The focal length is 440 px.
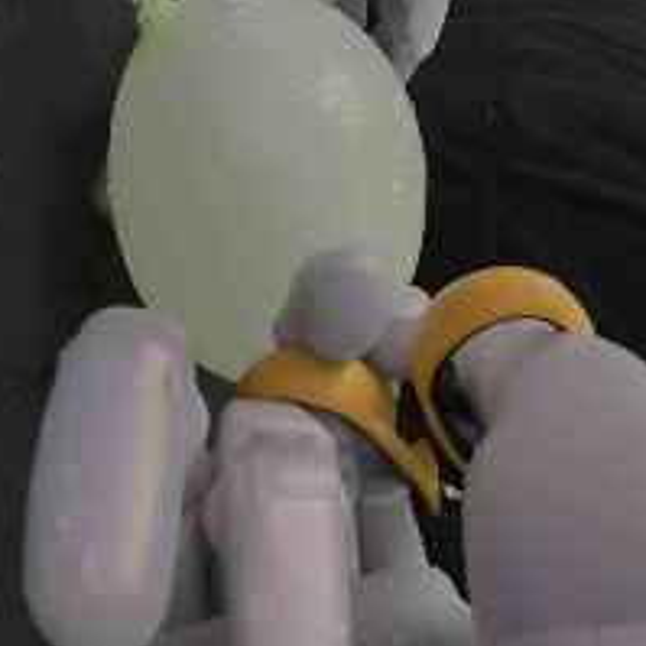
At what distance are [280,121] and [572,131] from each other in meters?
1.167

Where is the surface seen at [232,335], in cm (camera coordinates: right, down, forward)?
(-3.9, 0.4, 19.0)

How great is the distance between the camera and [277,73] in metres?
0.160

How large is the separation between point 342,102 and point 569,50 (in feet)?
4.845

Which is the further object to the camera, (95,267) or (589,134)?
(589,134)

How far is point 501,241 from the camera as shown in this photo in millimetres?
876

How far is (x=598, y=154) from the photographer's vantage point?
0.993m

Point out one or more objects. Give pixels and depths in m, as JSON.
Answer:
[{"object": "balloon", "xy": [261, 167], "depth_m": 0.164}]

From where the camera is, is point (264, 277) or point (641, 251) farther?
point (641, 251)

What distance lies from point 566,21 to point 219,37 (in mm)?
1673

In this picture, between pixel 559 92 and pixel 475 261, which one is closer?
pixel 475 261

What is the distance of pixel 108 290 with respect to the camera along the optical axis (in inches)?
9.17

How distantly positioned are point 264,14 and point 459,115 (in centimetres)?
102.1

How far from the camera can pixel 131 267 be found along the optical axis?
0.198 metres

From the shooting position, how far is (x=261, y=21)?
161 millimetres

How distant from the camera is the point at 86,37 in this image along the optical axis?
18.7 cm

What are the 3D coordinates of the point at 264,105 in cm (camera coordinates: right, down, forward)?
(-2.4, -6.5, 16.0)

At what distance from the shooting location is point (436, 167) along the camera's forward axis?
963mm
